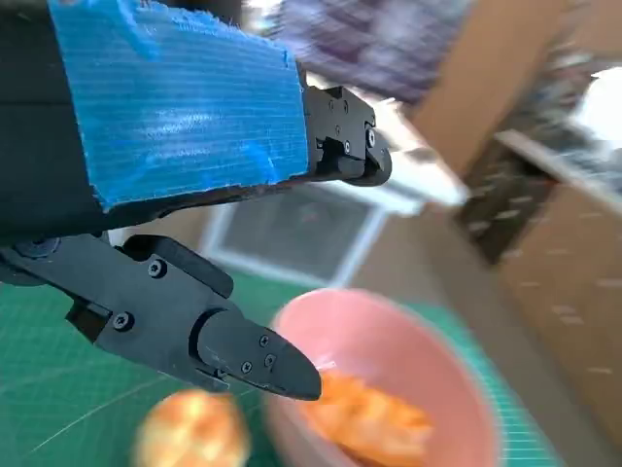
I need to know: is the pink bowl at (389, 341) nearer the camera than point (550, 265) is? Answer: yes
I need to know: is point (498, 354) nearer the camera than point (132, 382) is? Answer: no
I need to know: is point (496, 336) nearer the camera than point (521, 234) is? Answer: yes
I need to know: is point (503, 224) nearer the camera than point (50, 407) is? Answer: no
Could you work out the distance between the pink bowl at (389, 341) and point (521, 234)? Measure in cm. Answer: Just about 246 cm.
